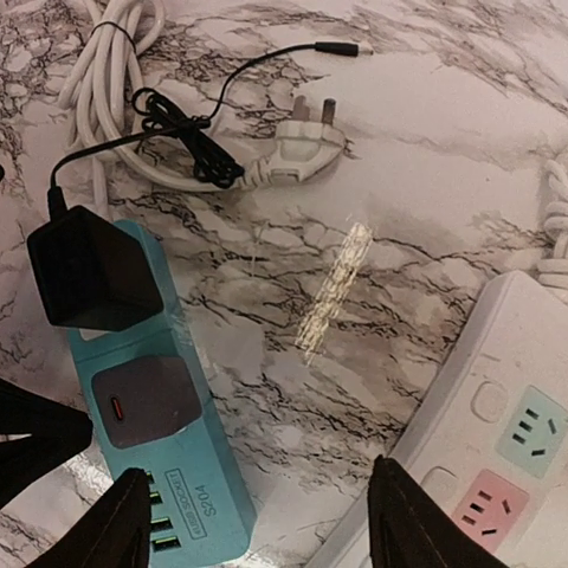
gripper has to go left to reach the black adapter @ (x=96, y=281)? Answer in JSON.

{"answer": true}

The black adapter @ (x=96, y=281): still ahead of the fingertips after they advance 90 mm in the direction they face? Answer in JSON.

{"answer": false}

